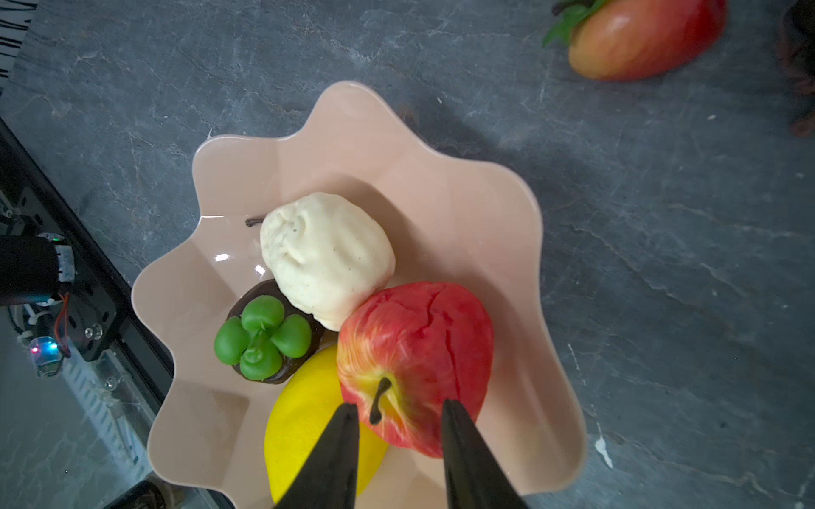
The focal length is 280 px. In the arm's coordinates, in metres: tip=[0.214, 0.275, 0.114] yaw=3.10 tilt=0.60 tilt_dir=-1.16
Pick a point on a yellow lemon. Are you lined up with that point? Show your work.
Yellow lemon: pixel (304, 423)
Where the gripper would land if lowered straight down: (404, 399)
Error right in the picture ~ -0.058 m
Error up in the picture ~ -0.026 m
Picture right, in the arm's axes = (cos(yaw), sin(yaw)) = (cos(3.10), sin(3.10)) = (-0.999, 0.042)
Picture up, in the arm's axes = (-sin(yaw), cos(yaw)) = (-0.042, -0.999)
Move = error right * picture right + error up * picture up = -0.058 * (-0.999, 0.042) + (-0.026) * (-0.042, -0.999) = (0.059, 0.024) m
New position = tip + move = (0.214, 0.275) + (0.059, 0.024) = (0.273, 0.299) m
Distance to move = sqrt(0.059**2 + 0.024**2) = 0.064 m
Lined up (within 0.02 m)? 0.064 >= 0.02, so no
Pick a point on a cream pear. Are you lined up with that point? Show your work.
Cream pear: pixel (326, 255)
Where the gripper would land if lowered straight down: (404, 399)
Error right in the picture ~ -0.043 m
Error up in the picture ~ 0.052 m
Picture right, in the arm's axes = (cos(yaw), sin(yaw)) = (cos(3.10), sin(3.10)) = (-0.999, 0.042)
Picture up, in the arm's axes = (-sin(yaw), cos(yaw)) = (-0.042, -0.999)
Move = error right * picture right + error up * picture up = -0.043 * (-0.999, 0.042) + 0.052 * (-0.042, -0.999) = (0.041, -0.054) m
New position = tip + move = (0.214, 0.275) + (0.041, -0.054) = (0.255, 0.221) m
Distance to move = sqrt(0.041**2 + (-0.054)**2) = 0.068 m
Lined up (within 0.02 m)? 0.068 >= 0.02, so no
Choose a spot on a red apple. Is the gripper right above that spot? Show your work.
Red apple: pixel (419, 344)
Where the gripper would land if lowered straight down: (404, 399)
Error right in the picture ~ 0.005 m
Error up in the picture ~ 0.019 m
Picture right, in the arm's axes = (cos(yaw), sin(yaw)) = (cos(3.10), sin(3.10)) = (-0.999, 0.042)
Picture up, in the arm's axes = (-sin(yaw), cos(yaw)) = (-0.042, -0.999)
Move = error right * picture right + error up * picture up = 0.005 * (-0.999, 0.042) + 0.019 * (-0.042, -0.999) = (-0.006, -0.019) m
New position = tip + move = (0.214, 0.275) + (-0.006, -0.019) = (0.208, 0.256) m
Distance to move = sqrt((-0.006)**2 + (-0.019)**2) = 0.01992 m
Lined up (within 0.02 m)? 0.01992 < 0.02, so yes
